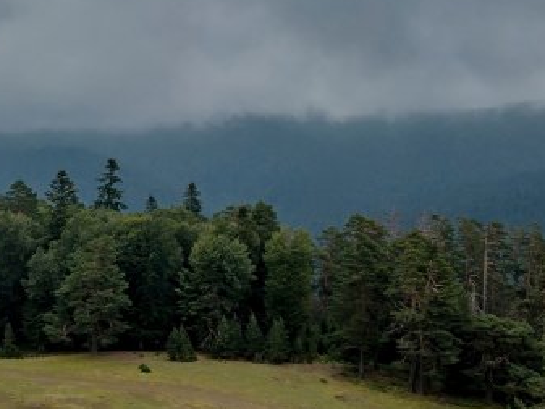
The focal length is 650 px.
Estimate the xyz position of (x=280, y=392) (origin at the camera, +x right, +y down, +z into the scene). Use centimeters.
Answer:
(59, 1920, 6786)

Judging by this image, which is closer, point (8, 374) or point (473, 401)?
point (8, 374)

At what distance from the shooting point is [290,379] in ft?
245

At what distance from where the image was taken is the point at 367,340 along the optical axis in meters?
82.0

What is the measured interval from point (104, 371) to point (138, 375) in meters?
4.32

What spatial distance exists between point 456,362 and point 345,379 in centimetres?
1283

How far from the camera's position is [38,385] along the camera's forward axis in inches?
2339

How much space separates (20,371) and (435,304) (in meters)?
46.5

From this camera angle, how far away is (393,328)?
259ft

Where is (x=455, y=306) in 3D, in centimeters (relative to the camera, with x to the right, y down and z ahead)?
(2018, 1140, 7648)

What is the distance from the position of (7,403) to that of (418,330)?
44776 mm

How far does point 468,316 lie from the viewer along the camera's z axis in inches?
3106

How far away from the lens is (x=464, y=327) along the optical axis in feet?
256

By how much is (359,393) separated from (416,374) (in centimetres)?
1012

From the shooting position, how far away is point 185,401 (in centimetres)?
5845

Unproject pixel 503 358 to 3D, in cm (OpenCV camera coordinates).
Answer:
(2581, 1735, 7792)

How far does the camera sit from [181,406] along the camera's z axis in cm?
5687

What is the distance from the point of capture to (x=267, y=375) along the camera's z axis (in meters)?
74.1

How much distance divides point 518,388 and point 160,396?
129ft

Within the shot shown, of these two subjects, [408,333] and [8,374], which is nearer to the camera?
[8,374]
